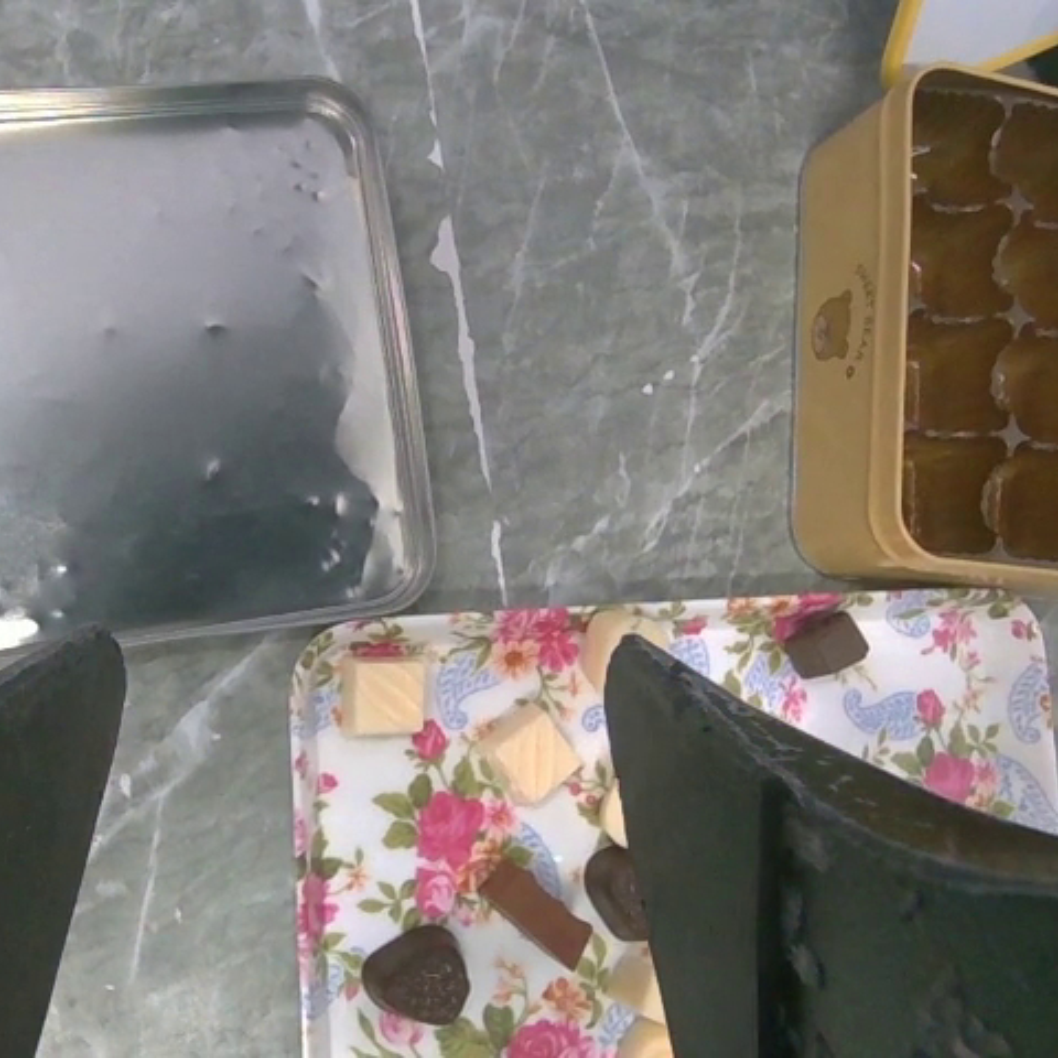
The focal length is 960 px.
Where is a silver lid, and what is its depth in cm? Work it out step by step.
Position in the image: (106, 375)
Edge pixels: (84, 90), (143, 642)
Apparent size = sqrt((143 - 84)^2 + (642 - 90)^2) = 555 px
Real size ≈ 18.8 cm
Distance from the camera = focal length * real size / apparent size = 960 * 18.8 / 555 = 32.5 cm
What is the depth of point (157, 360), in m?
0.318
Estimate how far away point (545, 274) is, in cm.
35.6
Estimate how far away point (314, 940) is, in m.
0.309
